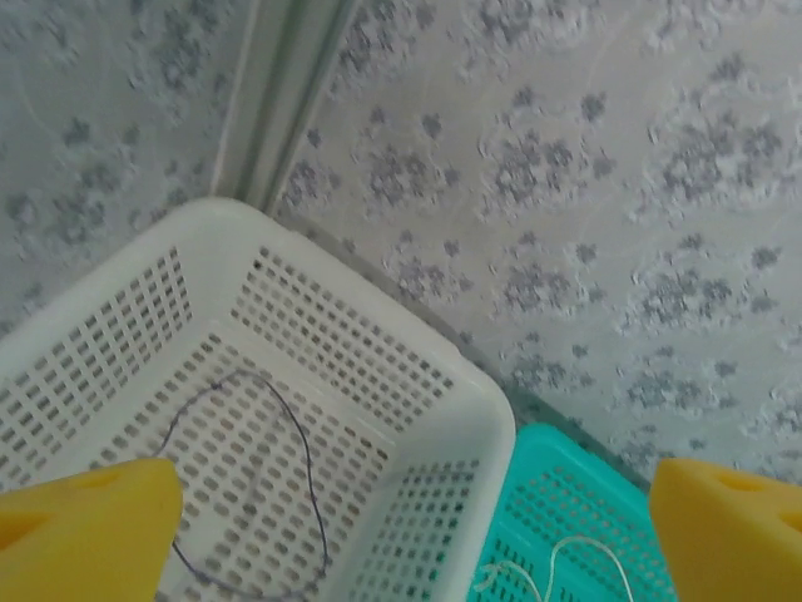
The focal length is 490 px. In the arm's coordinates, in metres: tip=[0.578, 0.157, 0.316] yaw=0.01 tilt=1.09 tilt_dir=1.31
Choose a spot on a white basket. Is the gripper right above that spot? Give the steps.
White basket: pixel (218, 291)
Going straight down, the gripper lands at: (208, 574)
Offset right in the picture ≈ -0.035 m, after correcting for the viewing angle (in raw pixels, the point is right of the landing spot)
Offset up in the picture ≈ 0.181 m
Picture right, in the arm's axes = (cos(yaw), sin(yaw)) = (cos(0.01), sin(0.01)) = (1.000, 0.010)
Picture up, in the arm's axes = (-sin(yaw), cos(yaw)) = (-0.010, 1.000)
Move = offset right · picture right + offset up · picture up = -0.035 · (1.000, 0.010) + 0.181 · (-0.010, 1.000) = (-0.037, 0.181) m
Target = tip + move = (0.578, 0.157) + (-0.037, 0.181) = (0.541, 0.338) m
Length of the move = √((-0.037)² + 0.181²) = 0.185 m
Lined up (within 0.02 m)? 0.185 ≥ 0.02, so no
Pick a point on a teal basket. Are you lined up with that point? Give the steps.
Teal basket: pixel (560, 492)
Going straight down, the gripper lands at: (208, 574)
Offset right in the picture ≈ 0.236 m
Offset up in the picture ≈ 0.060 m
Picture right, in the arm's axes = (cos(yaw), sin(yaw)) = (cos(0.01), sin(0.01)) = (1.000, 0.010)
Picture up, in the arm's axes = (-sin(yaw), cos(yaw)) = (-0.010, 1.000)
Move = offset right · picture right + offset up · picture up = 0.236 · (1.000, 0.010) + 0.060 · (-0.010, 1.000) = (0.235, 0.062) m
Target = tip + move = (0.578, 0.157) + (0.235, 0.062) = (0.813, 0.219) m
Length of the move = √(0.235² + 0.062²) = 0.243 m
Lined up (within 0.02 m)? 0.243 ≥ 0.02, so no
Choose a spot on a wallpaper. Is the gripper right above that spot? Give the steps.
Wallpaper: pixel (569, 174)
Going straight down, the gripper lands at: (208, 574)
Offset right in the picture ≈ 0.113 m
Offset up in the picture ≈ 0.176 m
Picture right, in the arm's axes = (cos(yaw), sin(yaw)) = (cos(0.01), sin(0.01)) = (1.000, 0.010)
Picture up, in the arm's axes = (-sin(yaw), cos(yaw)) = (-0.010, 1.000)
Move = offset right · picture right + offset up · picture up = 0.113 · (1.000, 0.010) + 0.176 · (-0.010, 1.000) = (0.111, 0.177) m
Target = tip + move = (0.578, 0.157) + (0.111, 0.177) = (0.689, 0.334) m
Length of the move = √(0.111² + 0.177²) = 0.209 m
Lined up (within 0.02 m)? 0.209 ≥ 0.02, so no
